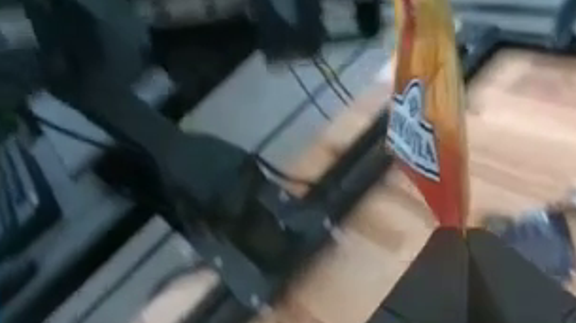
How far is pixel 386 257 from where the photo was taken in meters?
0.599

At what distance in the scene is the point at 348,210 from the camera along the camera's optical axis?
27.02 inches

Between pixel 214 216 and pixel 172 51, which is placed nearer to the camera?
pixel 172 51

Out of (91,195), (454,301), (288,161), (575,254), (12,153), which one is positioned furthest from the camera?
(12,153)

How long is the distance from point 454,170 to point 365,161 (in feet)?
1.969

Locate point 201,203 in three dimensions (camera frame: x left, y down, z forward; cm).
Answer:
(7.7, 3.9, 59.7)

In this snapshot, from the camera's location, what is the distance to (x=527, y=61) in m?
0.676

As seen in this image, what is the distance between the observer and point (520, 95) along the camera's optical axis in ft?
2.104

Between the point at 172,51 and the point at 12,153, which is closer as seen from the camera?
the point at 172,51

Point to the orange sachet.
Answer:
(444,220)

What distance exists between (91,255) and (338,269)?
0.416 meters

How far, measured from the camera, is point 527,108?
61.9cm

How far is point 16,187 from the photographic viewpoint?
1.134 metres

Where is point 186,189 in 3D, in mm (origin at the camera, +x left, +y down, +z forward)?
(90, 26, 595)

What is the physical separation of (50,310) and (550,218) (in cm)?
68.4

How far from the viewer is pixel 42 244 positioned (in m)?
0.964

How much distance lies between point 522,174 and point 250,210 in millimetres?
275

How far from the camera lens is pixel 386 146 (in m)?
0.702
